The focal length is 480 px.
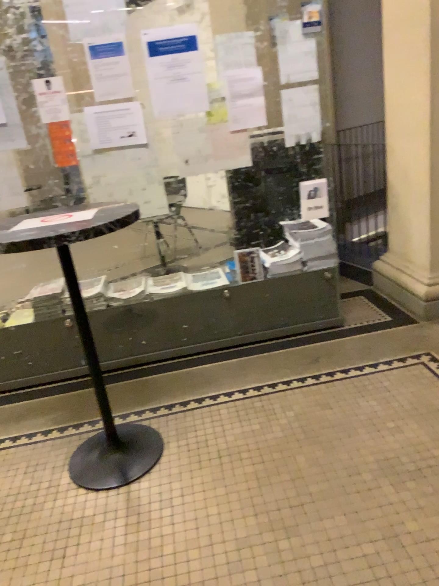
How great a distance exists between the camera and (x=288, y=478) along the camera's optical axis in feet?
6.30

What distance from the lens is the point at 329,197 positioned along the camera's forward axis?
3.87 meters

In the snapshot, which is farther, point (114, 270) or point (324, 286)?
point (324, 286)

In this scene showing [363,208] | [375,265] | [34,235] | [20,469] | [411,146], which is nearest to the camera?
[34,235]

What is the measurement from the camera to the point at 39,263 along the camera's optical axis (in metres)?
2.73

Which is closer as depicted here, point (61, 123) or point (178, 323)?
point (61, 123)

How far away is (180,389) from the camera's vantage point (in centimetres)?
269

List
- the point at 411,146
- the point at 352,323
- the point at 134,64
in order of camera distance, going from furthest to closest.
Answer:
the point at 352,323
the point at 411,146
the point at 134,64

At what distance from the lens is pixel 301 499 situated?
181cm

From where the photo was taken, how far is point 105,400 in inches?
84.5

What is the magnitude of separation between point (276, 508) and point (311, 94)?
2113mm

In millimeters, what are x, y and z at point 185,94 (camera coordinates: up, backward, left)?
(1019, -2549, 176)

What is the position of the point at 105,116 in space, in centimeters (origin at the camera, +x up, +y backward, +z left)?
(89, -253, 60)

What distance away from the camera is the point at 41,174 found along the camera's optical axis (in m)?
2.60

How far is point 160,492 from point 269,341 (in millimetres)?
1330

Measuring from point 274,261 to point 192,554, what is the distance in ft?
5.80

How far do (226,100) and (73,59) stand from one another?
807 mm

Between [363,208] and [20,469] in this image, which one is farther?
[363,208]

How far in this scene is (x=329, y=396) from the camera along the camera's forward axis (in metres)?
2.42

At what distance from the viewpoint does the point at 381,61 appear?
3061 millimetres

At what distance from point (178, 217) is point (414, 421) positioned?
1.62 metres

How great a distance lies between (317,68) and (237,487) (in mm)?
2155

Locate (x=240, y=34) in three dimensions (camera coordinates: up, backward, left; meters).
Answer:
(1.33, -2.54, -0.11)
